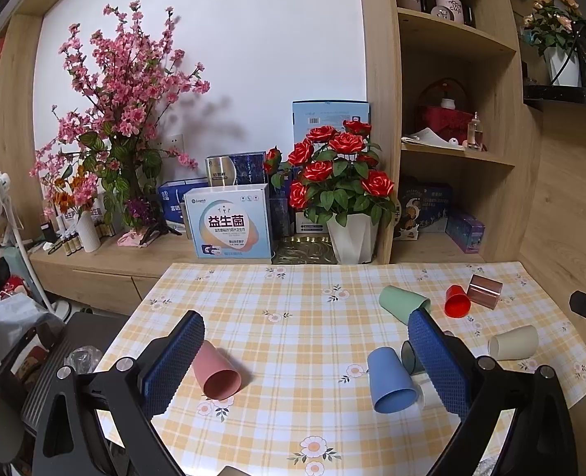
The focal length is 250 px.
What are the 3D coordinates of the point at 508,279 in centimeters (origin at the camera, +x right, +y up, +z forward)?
(68.7, -13.4, 58.6)

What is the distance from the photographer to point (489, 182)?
68.7 cm

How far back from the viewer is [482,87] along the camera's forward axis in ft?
1.993

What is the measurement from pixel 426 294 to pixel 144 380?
2.189 ft

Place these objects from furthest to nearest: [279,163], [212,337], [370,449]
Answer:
1. [279,163]
2. [212,337]
3. [370,449]

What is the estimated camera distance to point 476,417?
43 mm

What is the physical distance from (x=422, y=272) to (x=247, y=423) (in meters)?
0.609

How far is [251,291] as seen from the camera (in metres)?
0.651

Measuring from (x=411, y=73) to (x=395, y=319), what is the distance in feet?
2.846

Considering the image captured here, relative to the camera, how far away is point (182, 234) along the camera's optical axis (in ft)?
3.511

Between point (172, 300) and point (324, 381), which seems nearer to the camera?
point (324, 381)

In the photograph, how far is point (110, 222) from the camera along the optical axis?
0.985m

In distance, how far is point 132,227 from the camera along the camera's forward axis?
107.9 centimetres

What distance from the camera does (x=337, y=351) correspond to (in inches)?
17.97

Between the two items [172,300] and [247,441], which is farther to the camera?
[172,300]

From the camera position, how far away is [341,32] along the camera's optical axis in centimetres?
73.4

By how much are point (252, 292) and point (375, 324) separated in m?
0.319

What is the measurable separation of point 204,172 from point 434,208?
0.989m

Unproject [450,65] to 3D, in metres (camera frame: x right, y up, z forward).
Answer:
(0.619, 0.692, 0.687)

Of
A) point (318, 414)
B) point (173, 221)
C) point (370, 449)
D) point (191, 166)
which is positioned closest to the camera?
point (370, 449)

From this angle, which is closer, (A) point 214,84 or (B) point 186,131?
(A) point 214,84

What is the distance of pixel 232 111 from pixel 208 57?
11.08 inches

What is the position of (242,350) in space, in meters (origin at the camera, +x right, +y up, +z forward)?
(-0.103, -0.227, 0.470)
